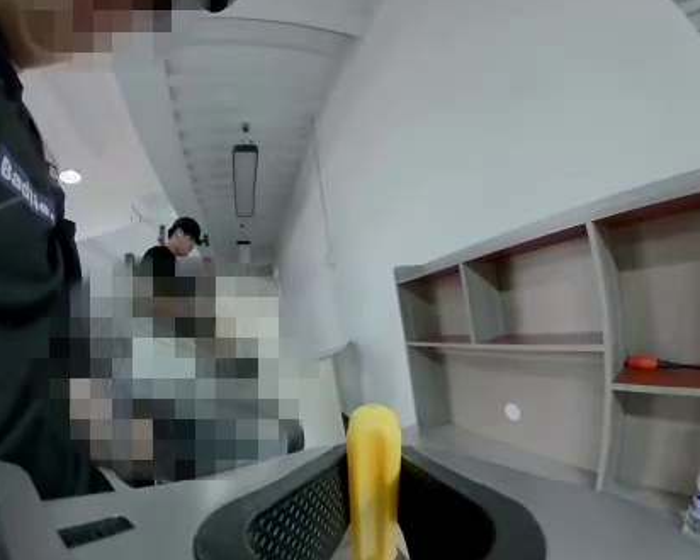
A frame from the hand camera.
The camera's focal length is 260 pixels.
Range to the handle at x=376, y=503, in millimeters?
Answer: 73mm
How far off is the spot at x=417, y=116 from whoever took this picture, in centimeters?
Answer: 87.0cm
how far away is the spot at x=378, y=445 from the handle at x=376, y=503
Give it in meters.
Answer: 0.028m
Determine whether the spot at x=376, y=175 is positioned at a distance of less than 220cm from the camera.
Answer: yes
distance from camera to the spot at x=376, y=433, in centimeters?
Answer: 7.2cm
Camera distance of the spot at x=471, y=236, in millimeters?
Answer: 696mm
